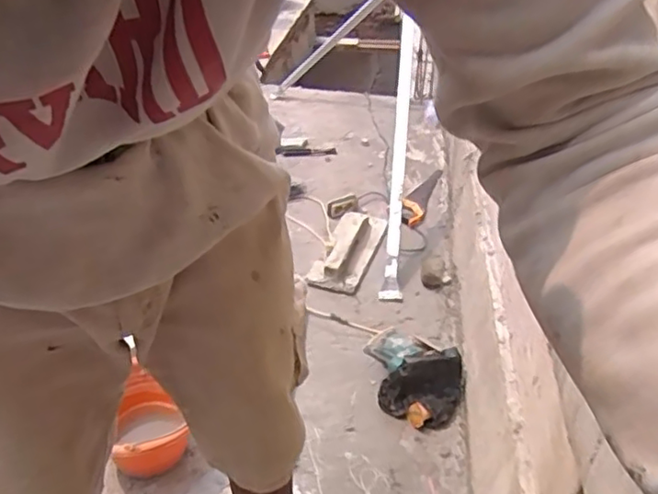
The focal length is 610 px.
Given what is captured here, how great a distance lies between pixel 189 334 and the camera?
26.47 inches

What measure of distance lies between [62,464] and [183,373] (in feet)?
0.546

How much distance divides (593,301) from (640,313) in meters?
0.019

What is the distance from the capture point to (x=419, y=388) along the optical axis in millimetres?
1414

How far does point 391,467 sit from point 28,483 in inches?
33.90

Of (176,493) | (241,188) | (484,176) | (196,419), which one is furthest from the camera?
(176,493)

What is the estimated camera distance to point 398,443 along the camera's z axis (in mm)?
1397

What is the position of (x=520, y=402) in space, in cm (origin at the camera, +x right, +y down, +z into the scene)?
(34.2, 27.8, 110.0)

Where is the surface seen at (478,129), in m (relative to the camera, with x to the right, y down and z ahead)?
(0.070, -0.056, 0.289)

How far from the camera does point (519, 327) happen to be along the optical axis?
3.840 feet

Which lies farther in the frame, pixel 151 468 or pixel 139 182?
pixel 151 468

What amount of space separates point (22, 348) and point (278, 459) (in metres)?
0.351

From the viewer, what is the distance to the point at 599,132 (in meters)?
0.248

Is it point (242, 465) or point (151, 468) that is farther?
point (151, 468)

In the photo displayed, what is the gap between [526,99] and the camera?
0.821 feet

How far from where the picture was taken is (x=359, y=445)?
1.394m

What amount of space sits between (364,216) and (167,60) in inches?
71.66

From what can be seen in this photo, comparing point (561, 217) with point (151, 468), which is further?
point (151, 468)

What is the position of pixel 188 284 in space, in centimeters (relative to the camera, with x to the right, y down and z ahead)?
(-14.4, 3.9, 61.6)

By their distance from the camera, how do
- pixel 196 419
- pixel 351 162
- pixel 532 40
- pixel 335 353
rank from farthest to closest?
pixel 351 162 → pixel 335 353 → pixel 196 419 → pixel 532 40

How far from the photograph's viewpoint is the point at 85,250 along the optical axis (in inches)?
18.30

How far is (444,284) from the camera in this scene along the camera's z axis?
1.851 m

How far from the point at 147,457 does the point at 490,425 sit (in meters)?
0.735
